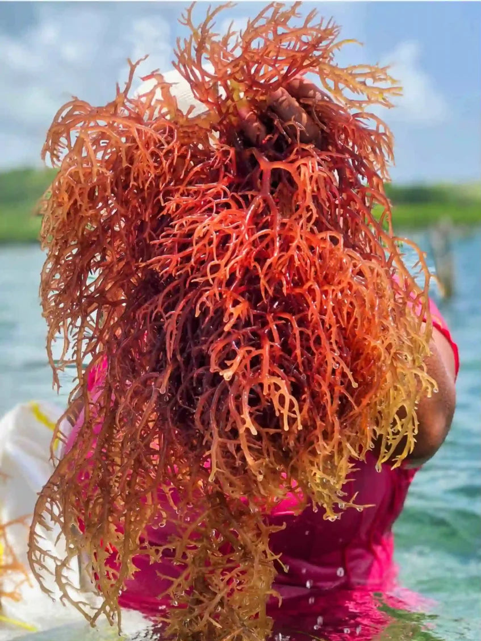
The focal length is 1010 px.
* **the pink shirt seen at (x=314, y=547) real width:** 1.8 feet
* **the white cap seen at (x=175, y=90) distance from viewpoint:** 5.6 feet
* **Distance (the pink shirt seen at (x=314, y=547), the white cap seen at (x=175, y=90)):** 2.8 feet
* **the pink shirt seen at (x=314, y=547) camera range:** 6.1 feet
